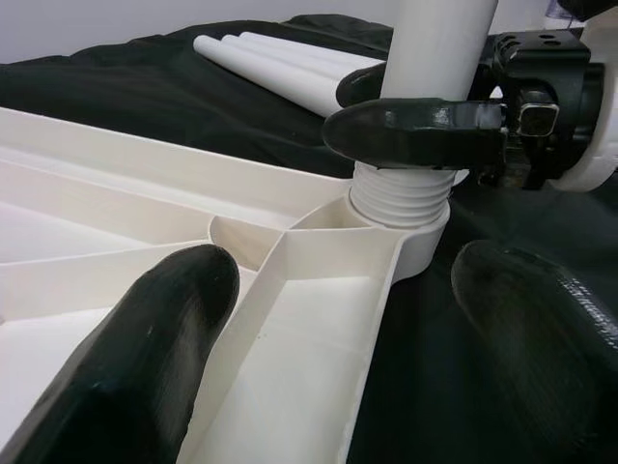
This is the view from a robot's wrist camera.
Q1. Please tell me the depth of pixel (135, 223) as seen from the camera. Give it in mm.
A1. 215 millimeters

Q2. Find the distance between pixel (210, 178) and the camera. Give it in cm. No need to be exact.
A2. 25 centimeters

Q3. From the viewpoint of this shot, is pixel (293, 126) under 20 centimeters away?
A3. no

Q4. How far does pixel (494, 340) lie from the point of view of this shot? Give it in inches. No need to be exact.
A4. 3 inches

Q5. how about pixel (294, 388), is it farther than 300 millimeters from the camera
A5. no

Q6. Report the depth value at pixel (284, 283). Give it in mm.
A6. 194 millimeters

